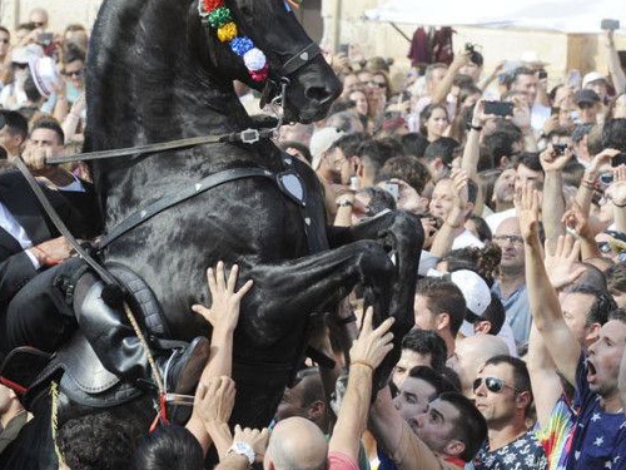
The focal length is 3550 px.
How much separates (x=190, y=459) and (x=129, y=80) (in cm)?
225

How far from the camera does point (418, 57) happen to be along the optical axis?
42.0 metres

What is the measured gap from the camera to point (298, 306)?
1144 centimetres

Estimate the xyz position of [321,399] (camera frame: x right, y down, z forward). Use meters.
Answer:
(0.03, 0.65, 14.05)

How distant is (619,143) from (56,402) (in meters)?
12.3

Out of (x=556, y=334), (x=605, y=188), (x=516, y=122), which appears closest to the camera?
(x=556, y=334)

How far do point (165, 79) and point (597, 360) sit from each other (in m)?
2.12

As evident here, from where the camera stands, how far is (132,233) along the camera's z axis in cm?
1200

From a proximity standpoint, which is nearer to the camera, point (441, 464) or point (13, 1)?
point (441, 464)

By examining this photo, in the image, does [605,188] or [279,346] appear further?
[605,188]

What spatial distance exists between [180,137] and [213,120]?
125 mm

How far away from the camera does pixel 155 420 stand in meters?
12.1

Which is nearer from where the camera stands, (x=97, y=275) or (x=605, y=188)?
(x=97, y=275)

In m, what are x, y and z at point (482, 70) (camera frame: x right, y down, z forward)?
(1.90, -1.84, 39.82)

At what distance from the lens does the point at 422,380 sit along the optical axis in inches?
540

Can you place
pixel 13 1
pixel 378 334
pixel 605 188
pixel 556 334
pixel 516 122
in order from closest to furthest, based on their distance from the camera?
pixel 378 334 → pixel 556 334 → pixel 605 188 → pixel 516 122 → pixel 13 1

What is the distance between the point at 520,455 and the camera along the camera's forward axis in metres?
13.4

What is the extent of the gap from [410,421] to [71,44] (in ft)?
72.9

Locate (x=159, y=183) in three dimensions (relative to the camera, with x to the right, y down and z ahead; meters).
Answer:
(-0.52, -0.17, 12.04)

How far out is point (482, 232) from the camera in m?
20.2

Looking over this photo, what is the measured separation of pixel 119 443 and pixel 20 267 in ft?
4.43

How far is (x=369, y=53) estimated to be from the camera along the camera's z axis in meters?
44.8

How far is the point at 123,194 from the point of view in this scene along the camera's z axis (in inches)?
481
